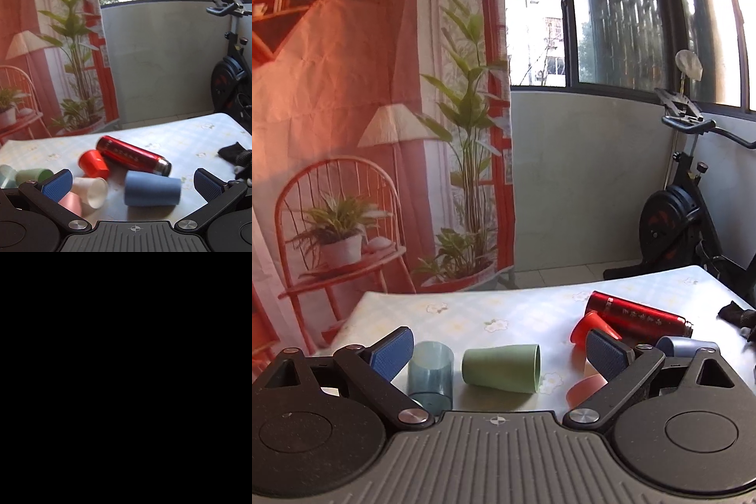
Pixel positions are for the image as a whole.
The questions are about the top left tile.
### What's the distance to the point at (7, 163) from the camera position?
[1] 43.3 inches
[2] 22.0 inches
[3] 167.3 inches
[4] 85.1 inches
[2]

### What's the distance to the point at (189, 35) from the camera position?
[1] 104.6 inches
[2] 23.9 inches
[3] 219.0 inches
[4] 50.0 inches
[4]

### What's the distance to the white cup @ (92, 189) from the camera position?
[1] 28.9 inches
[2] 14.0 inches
[2]

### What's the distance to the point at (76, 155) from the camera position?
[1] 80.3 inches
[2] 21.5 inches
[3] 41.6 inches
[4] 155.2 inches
[2]

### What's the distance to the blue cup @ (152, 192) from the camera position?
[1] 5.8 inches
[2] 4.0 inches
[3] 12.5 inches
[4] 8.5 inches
[3]

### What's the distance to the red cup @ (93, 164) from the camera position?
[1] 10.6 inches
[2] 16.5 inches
[2]

